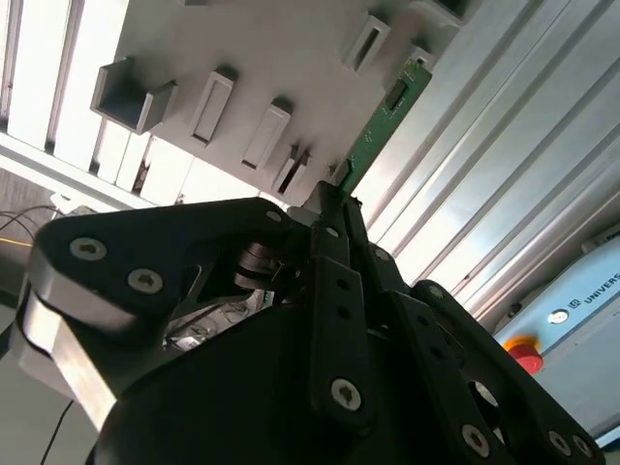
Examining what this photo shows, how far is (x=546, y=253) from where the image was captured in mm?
357

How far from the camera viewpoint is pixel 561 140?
0.989 feet

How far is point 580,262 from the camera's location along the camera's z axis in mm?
322

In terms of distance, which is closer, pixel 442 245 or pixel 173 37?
pixel 173 37

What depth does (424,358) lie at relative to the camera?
8.1cm

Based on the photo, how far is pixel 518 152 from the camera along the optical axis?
308 millimetres

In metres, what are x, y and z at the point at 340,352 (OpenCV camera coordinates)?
(0.006, 0.023, 0.073)

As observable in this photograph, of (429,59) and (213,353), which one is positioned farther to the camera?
(429,59)

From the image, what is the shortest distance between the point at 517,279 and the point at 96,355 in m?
0.393

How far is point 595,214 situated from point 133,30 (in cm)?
40.3

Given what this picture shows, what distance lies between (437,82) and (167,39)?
20.0cm

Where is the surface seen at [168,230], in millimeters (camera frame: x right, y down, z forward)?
(-33, 0, 90)

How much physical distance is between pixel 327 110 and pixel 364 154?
0.140 meters

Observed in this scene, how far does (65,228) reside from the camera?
0.076m

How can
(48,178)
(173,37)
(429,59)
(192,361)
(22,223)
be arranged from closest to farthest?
(192,361)
(429,59)
(173,37)
(48,178)
(22,223)

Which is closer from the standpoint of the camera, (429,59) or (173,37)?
(429,59)

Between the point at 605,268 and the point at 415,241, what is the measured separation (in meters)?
0.156

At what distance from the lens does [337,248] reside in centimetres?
11.6

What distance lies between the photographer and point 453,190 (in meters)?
0.330

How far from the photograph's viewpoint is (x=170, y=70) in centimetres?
28.5

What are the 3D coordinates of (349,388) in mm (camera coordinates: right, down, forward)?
(7, 28, 67)

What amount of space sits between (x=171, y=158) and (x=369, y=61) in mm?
183

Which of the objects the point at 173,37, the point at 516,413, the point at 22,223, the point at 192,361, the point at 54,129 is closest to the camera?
the point at 192,361
